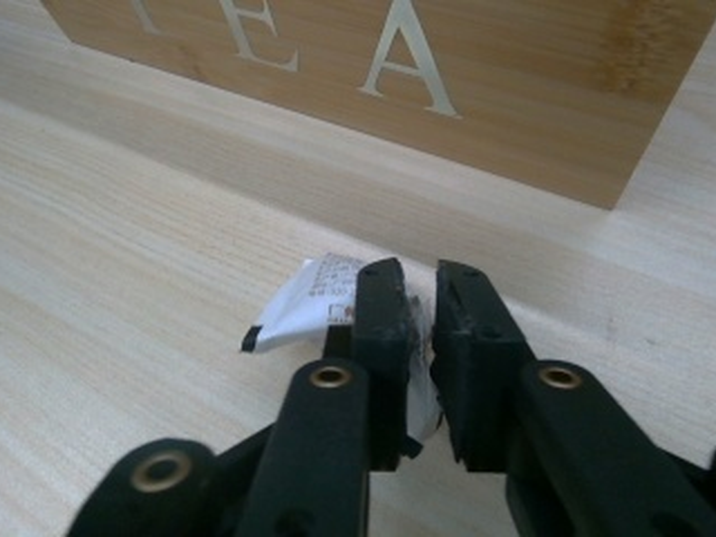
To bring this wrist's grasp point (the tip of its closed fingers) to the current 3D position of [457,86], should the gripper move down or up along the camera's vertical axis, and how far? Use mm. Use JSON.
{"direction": "up", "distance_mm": 55}

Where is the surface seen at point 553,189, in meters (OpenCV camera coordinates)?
(0.058, -0.023, 0.141)

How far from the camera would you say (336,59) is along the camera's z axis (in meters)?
0.142

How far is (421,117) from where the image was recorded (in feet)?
0.473

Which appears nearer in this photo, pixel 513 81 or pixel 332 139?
pixel 513 81

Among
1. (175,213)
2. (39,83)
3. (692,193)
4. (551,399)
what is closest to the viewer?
(551,399)

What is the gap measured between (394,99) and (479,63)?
0.103ft

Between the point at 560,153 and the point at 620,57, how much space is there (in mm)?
32

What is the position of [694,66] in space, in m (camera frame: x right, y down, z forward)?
(0.114, -0.069, 0.159)

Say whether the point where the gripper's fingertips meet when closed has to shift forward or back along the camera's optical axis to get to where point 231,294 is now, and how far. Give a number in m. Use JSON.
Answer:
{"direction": "forward", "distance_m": 0.030}

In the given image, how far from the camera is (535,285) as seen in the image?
130mm

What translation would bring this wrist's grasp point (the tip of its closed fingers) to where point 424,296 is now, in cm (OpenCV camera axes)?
(0.3, 0.0, 0.5)

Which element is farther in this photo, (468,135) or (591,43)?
(468,135)

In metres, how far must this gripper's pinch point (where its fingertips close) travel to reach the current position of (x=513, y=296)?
0.034

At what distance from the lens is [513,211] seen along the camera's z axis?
5.59 inches

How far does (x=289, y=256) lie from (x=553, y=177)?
0.262 feet

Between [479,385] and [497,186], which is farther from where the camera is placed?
[497,186]

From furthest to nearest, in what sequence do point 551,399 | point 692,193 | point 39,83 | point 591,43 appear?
point 39,83, point 692,193, point 591,43, point 551,399

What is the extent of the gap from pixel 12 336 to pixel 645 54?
18.0cm

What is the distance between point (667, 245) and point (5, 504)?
0.604 ft

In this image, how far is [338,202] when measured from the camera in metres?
0.153

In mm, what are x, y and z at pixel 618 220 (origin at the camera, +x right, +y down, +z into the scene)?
(74, -14, 136)

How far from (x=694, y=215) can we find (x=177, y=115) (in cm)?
17.4

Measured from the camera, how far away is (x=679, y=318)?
120 millimetres

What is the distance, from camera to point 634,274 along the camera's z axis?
0.127m

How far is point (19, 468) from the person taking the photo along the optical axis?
0.127m

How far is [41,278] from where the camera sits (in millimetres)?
155
